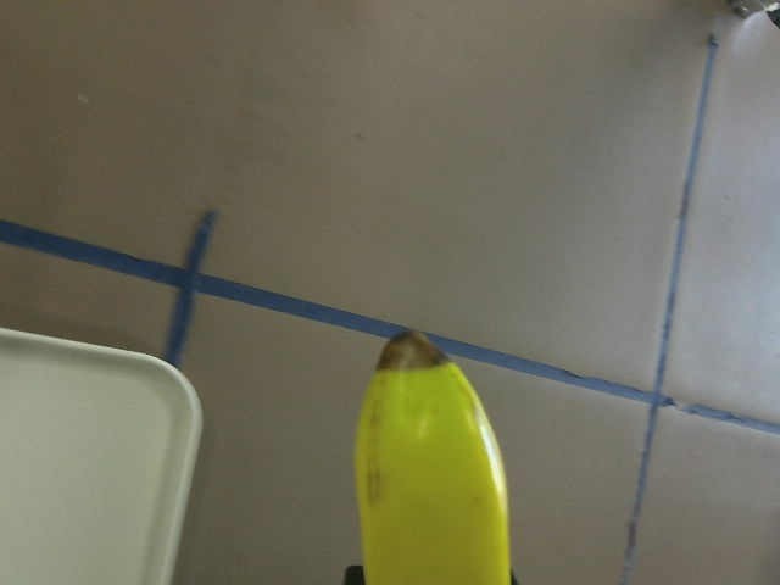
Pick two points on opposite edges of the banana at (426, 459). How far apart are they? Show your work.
True span ≈ 3.2 cm
Edges: (356, 464), (500, 455)
Span in the image = √((500 − 356)² + (464 − 455)²) = 144 px
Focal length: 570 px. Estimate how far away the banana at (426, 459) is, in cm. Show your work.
Distance from the camera = focal length × true span / span in the image = 570 × 3.2 / 144 = 12.7 cm
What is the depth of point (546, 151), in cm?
42.3
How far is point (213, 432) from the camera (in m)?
0.310
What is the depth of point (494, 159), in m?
0.399
